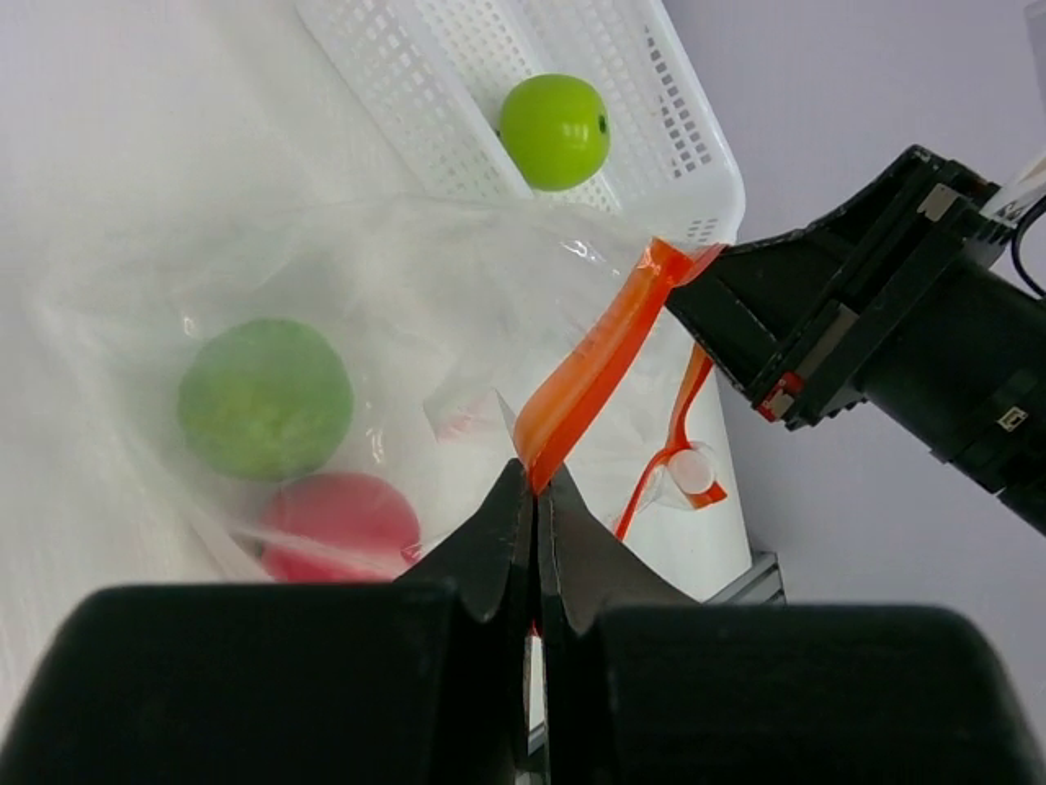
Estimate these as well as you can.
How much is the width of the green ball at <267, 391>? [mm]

approx. 89 mm

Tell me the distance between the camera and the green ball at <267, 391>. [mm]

approx. 325 mm

